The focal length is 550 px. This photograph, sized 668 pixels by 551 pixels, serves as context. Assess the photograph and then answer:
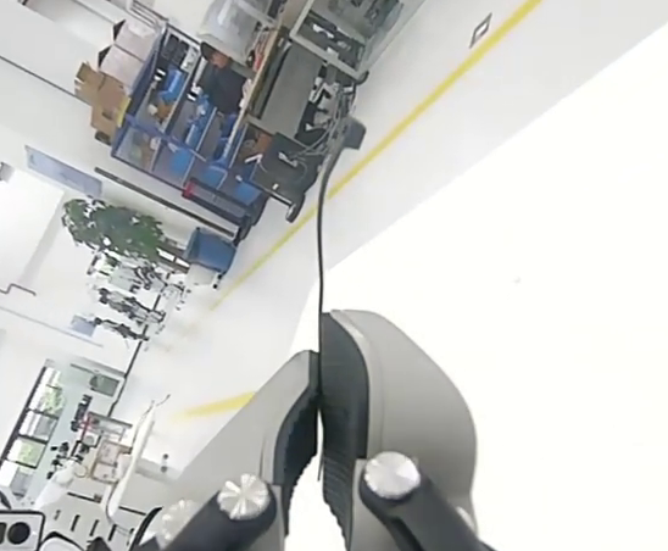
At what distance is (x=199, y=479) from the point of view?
0.293 feet

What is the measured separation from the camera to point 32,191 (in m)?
6.840

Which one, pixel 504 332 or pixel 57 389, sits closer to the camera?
pixel 504 332

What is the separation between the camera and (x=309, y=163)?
4.206m

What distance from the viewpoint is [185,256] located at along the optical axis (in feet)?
18.331

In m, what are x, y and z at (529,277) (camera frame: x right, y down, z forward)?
(0.152, 0.006, 0.432)

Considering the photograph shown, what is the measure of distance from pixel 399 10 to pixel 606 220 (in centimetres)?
402.0

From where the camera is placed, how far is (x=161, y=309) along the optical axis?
646.8cm

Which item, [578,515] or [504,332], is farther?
[504,332]

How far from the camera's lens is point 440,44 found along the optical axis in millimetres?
3012

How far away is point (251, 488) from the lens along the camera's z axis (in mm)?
82

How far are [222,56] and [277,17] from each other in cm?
54.0

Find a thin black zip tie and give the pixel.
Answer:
(321, 239)

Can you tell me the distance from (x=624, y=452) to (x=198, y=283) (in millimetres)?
5969

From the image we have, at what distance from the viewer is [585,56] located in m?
1.794

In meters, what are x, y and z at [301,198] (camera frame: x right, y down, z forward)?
(-0.254, -0.538, 4.217)

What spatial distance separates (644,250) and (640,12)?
162.0 cm

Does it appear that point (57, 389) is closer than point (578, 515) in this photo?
No
